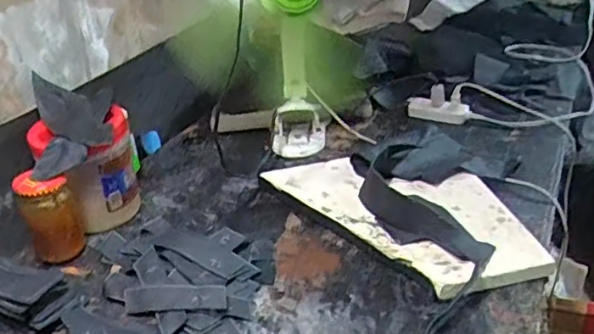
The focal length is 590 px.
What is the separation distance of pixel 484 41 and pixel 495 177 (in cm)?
50.8

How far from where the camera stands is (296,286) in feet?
2.215

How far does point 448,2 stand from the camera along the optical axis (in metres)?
1.318

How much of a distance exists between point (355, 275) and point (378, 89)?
456mm

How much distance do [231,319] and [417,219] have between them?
23.4cm

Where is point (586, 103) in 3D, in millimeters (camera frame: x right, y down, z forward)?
(543, -119, 1116)

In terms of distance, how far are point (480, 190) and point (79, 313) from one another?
19.68 inches

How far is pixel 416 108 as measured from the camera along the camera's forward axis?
1041 mm

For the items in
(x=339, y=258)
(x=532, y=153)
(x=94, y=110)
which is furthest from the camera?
(x=532, y=153)

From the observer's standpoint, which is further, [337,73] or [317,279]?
[337,73]

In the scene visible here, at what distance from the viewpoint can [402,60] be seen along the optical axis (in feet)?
3.787

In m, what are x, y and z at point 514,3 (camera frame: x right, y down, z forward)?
(0.475, -0.356, 1.297)

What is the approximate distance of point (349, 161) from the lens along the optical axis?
2.758 ft

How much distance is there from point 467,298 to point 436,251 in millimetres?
66

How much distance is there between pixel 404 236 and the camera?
2.271ft

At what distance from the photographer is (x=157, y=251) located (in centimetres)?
69.2

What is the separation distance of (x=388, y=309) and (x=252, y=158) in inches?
16.61

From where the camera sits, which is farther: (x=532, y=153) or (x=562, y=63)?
(x=562, y=63)

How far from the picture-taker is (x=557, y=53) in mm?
1207

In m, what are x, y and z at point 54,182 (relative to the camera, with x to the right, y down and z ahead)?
(-0.288, 0.019, 0.707)

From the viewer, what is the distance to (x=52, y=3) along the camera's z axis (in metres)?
0.815

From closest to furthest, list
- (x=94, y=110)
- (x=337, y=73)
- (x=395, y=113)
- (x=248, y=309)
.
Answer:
(x=248, y=309) < (x=94, y=110) < (x=337, y=73) < (x=395, y=113)
